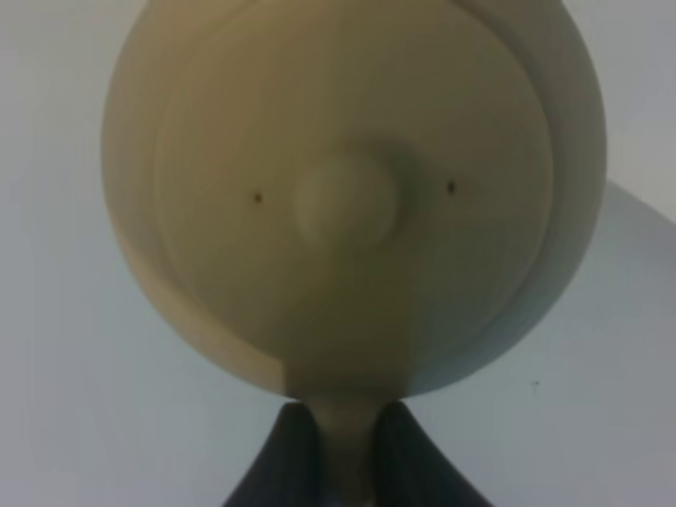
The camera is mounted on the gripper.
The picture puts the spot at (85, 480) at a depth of 28 centimetres.
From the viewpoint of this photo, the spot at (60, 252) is 26 centimetres away.
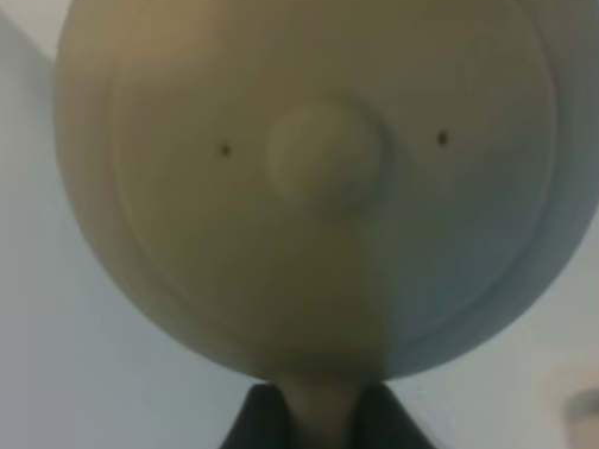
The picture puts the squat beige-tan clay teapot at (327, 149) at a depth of 9 centimetres.
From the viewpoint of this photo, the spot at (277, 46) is 9 centimetres away.
